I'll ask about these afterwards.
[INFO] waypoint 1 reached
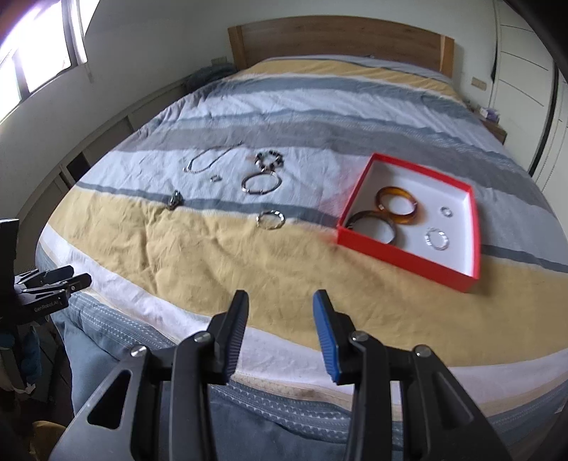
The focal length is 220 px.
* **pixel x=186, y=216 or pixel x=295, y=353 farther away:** pixel x=186, y=216
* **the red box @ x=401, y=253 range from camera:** 231 mm
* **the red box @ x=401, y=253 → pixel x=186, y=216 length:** 337 mm
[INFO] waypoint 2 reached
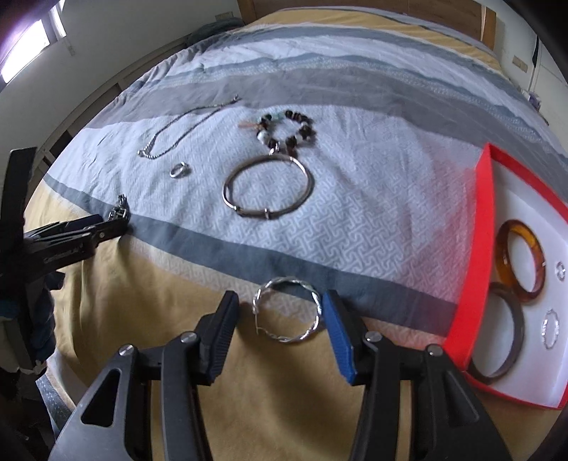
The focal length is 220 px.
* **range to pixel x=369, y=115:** 193 mm
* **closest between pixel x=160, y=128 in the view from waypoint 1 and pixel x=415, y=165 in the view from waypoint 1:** pixel x=415, y=165 in the view from waypoint 1
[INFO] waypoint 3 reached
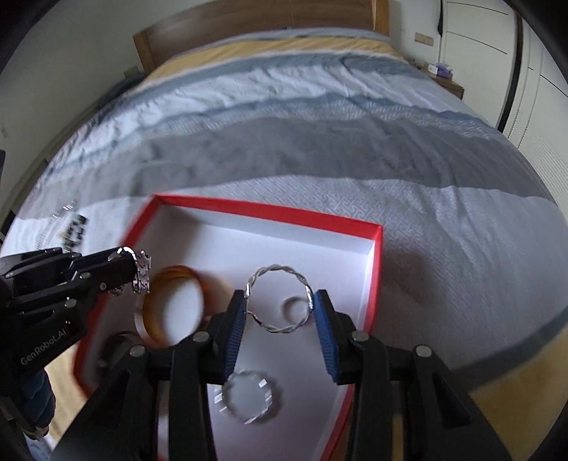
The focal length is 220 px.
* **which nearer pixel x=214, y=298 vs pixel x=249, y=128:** pixel x=214, y=298
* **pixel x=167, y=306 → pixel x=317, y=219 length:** 137 mm
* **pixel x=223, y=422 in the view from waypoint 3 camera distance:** 106 mm
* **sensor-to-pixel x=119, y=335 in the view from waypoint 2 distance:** 125 mm
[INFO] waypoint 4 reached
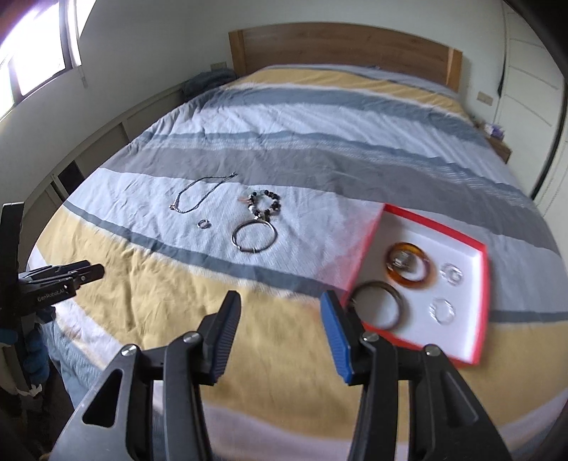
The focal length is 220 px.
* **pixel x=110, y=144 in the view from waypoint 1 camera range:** 1066 mm
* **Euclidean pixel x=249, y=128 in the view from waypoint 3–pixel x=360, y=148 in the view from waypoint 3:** 163 mm
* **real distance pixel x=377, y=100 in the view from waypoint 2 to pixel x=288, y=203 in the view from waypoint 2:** 189 mm
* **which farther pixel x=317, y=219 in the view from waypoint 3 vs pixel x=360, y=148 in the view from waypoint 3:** pixel x=360, y=148 in the view from waypoint 3
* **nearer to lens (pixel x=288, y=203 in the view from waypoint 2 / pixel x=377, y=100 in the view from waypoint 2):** pixel x=288, y=203 in the view from waypoint 2
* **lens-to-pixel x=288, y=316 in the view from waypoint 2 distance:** 116 mm
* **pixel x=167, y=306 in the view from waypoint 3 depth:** 157 mm
